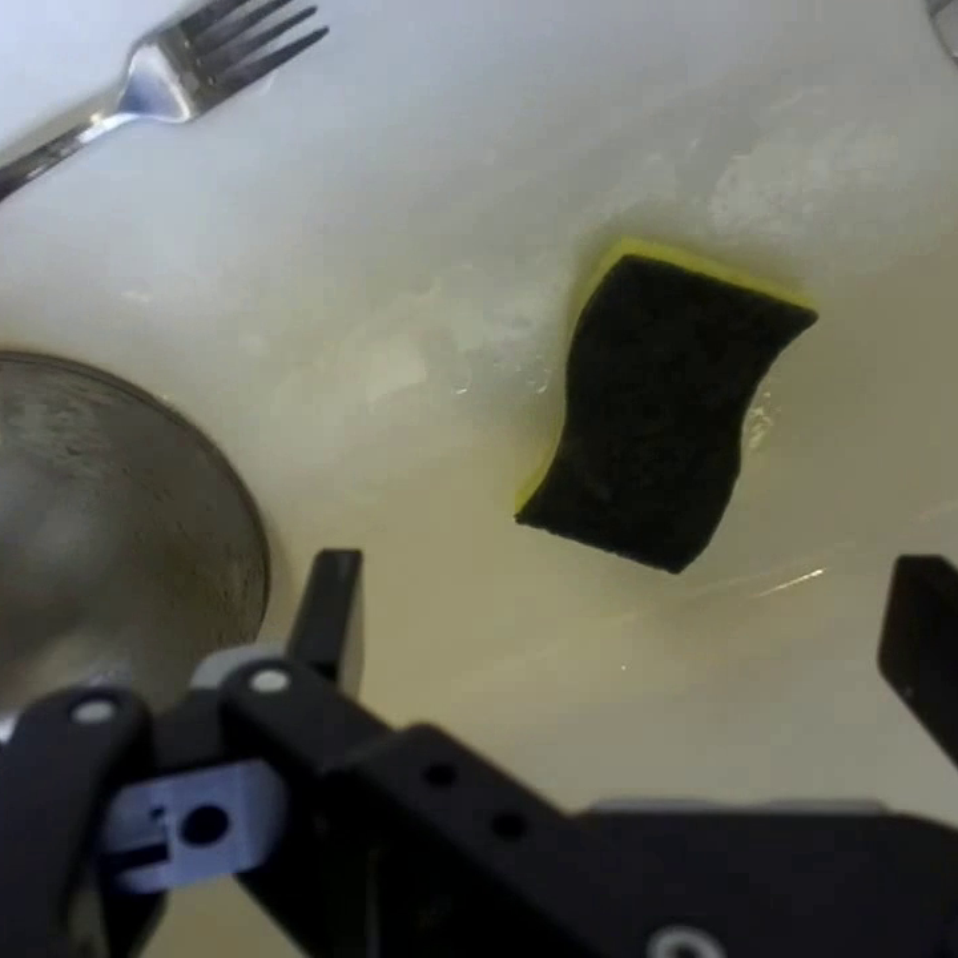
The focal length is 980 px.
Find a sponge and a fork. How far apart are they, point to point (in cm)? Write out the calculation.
Sponge: pixel (687, 327), depth ≈ 32.9 cm
Fork: pixel (201, 57), depth ≈ 30.5 cm
Gap in the image plane ≈ 17.7 cm
Depth gap = 32.9 − 30.5 = 2.4 cm
Distance = √(gap in the image plane² + depth gap²) = √(17.7² + 2.4²) = 17.9 cm
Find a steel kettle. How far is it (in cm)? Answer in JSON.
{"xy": [0, 550], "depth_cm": 30.7}
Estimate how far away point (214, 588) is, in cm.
34.9
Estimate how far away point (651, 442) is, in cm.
35.3
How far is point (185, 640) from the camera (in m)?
0.33
